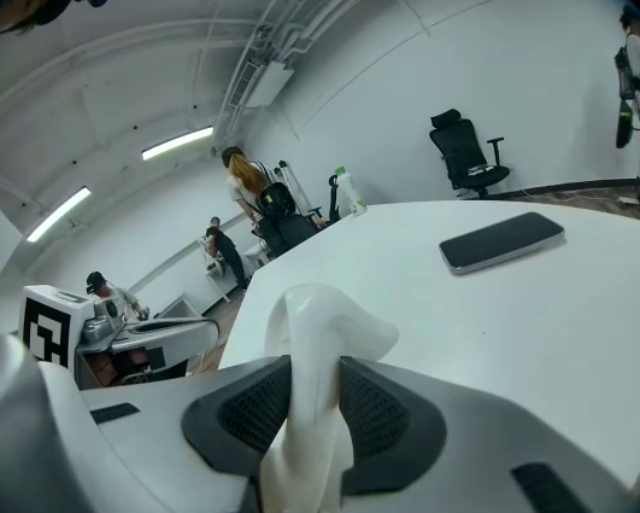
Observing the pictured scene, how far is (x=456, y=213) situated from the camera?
338mm

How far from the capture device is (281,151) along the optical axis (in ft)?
11.324

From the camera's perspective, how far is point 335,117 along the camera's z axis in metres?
2.408

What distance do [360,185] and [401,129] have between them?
3.483ft

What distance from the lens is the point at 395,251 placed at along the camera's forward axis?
1.104 ft

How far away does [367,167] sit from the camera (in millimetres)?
2605

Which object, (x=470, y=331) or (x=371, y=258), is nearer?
(x=470, y=331)

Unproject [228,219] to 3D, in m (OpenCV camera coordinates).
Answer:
(-2.026, -0.842, 3.731)

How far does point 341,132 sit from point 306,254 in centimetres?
271.8

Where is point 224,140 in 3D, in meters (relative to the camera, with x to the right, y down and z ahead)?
(-2.017, -2.499, 3.257)

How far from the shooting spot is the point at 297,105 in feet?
8.634

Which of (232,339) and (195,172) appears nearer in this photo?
(232,339)

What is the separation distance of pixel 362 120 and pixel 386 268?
2.769 meters

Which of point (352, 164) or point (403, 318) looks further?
point (352, 164)

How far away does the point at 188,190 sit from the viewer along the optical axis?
10.613 ft

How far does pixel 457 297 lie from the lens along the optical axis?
6.91 inches

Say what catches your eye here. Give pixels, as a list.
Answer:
- soap dish (318, 362)

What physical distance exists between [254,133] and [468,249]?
15.401 ft
